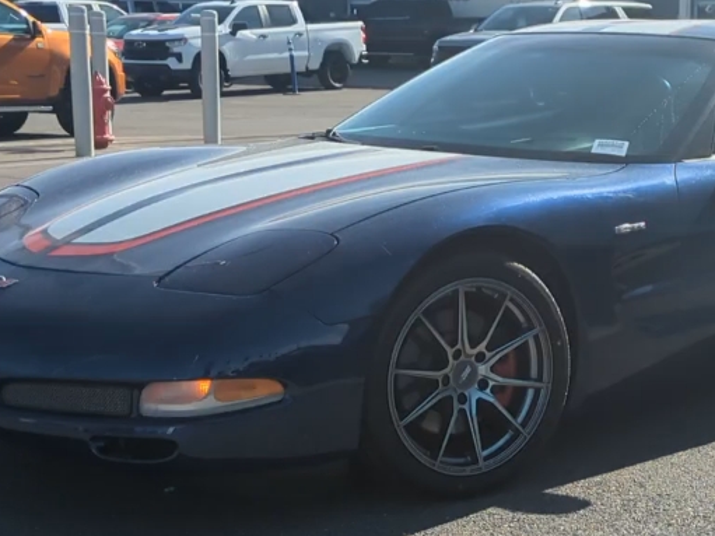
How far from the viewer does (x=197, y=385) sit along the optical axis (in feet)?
12.1

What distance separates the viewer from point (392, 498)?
410 cm

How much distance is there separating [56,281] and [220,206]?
1.68 feet

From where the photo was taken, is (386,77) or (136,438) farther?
(386,77)

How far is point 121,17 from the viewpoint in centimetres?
3250

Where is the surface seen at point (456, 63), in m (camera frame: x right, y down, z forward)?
(0.37, -0.76, 5.60)

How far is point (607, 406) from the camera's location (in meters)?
5.11

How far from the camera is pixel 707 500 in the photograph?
407 cm

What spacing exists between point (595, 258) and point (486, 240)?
1.34ft

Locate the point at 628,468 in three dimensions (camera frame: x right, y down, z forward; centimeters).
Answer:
(80, 59, 439)

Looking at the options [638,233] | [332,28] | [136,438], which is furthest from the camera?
[332,28]

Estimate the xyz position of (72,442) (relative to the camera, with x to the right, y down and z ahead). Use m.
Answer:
(-0.68, 0.42, 3.74)

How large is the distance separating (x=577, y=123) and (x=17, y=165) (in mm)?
9597

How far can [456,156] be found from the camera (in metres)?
4.73

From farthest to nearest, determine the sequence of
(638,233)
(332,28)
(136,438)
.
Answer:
(332,28), (638,233), (136,438)

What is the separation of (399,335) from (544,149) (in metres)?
1.14

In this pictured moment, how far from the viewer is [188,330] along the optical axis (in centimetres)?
372

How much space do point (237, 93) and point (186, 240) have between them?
2544 cm

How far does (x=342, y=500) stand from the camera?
414cm

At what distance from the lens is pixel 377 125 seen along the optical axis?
5.29 metres

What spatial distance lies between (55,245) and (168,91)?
26.1 m

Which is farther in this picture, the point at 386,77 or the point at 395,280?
the point at 386,77
